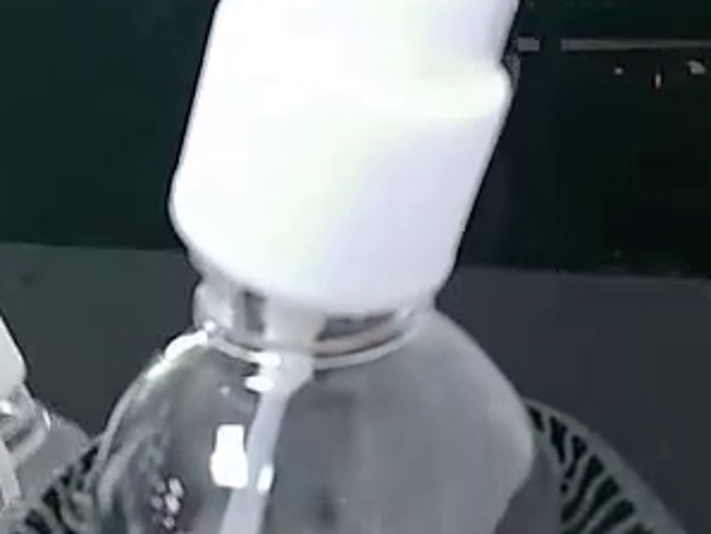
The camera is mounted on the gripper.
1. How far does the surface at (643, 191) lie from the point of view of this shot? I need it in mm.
1432 mm
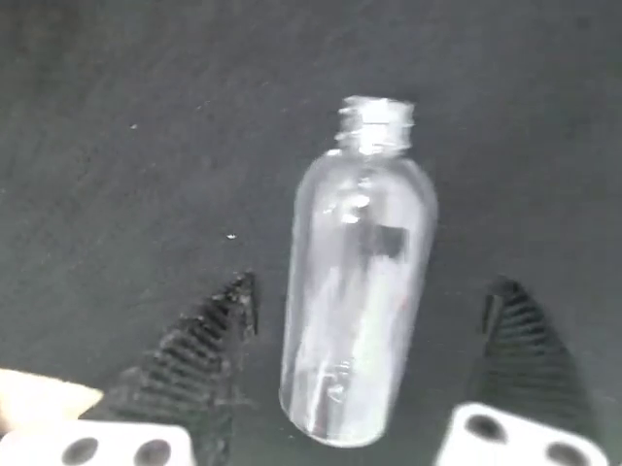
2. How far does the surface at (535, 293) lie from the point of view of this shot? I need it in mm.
175 mm
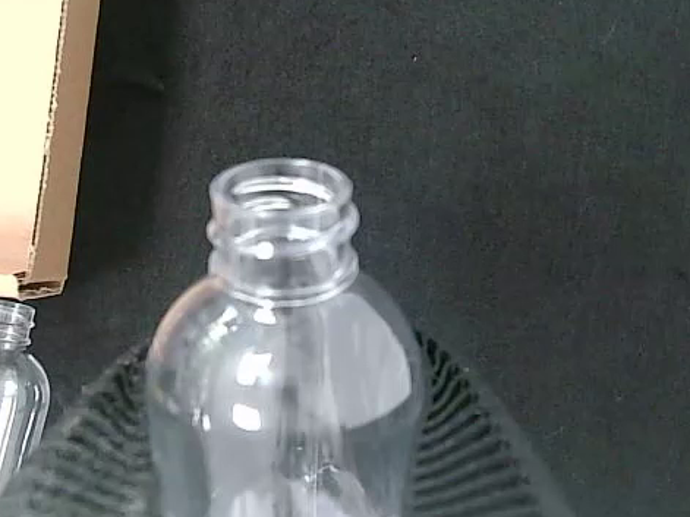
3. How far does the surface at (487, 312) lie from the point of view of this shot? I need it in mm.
269 mm
